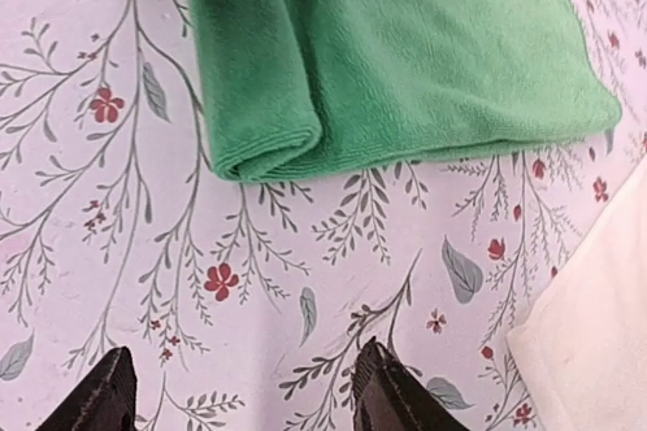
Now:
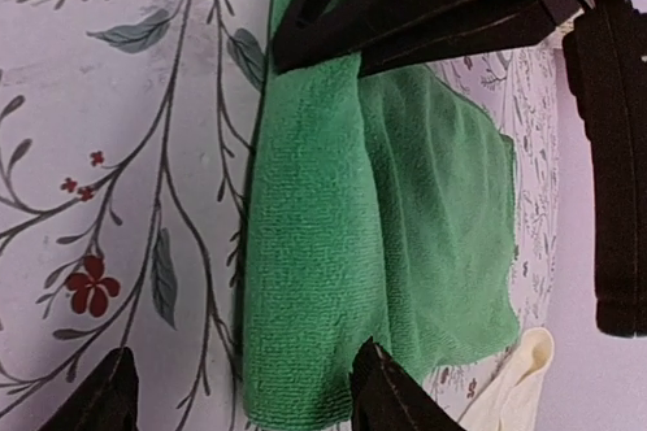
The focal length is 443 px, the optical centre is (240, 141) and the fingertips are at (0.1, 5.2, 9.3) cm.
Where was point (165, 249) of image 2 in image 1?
[151, 74]
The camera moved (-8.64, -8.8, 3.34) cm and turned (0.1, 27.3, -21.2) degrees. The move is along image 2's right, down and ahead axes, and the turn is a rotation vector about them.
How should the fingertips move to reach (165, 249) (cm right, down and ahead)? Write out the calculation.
Same point in image 1: (151, 74)
Lens distortion: small
Without the rotation = (151, 74) rotated by (-0.1, -27.3, 21.2) degrees = (-66, -20)
Disparity in y = -20 - 249 = -269 px
Pixels from centre = -20 - 141 = -161 px
Depth = (focal length · move down - pixels from centre · move ahead) / disparity = (443 · (-8.8) - (-161) · 3.34) / (-269) = (-3898.4 - (-537.74)) / (-269) = -3360.66 / (-269) = 12.5 cm
Right of the camera ≈ -2.2 cm
Down from the camera ≈ 3.2 cm
From the fingertips = (right, down, depth) - fingertips = (-2.2, 3.2, 12.5) - (0.1, 5.2, 9.3) = (-2.3, -2.0, 3.2) cm
Would the fingertips close on that exact spot? no
